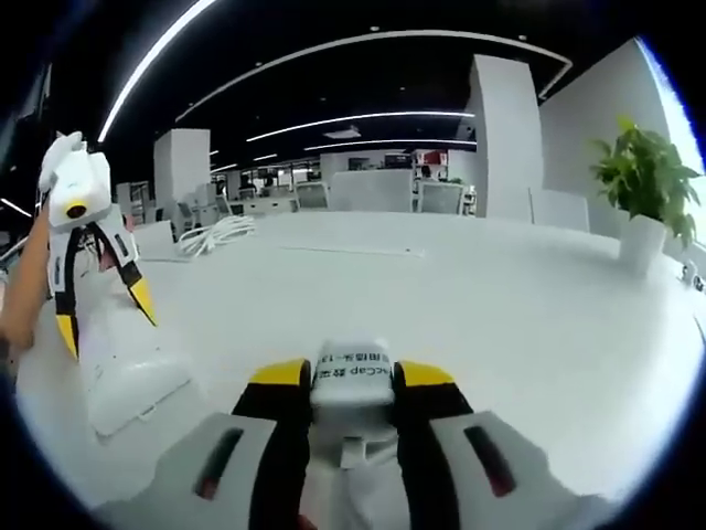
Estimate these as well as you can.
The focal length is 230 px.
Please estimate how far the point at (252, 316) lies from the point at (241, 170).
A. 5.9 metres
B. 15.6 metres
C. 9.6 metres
A. 5.9 metres
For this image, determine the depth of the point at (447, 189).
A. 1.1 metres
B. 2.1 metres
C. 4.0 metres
B. 2.1 metres
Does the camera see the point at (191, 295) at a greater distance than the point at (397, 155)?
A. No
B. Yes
A. No
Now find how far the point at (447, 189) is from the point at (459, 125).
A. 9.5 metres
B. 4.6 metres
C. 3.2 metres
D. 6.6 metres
C. 3.2 metres
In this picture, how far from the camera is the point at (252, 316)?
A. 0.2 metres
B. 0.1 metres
A. 0.2 metres
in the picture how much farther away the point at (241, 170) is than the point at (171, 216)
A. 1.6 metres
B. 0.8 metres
A. 1.6 metres
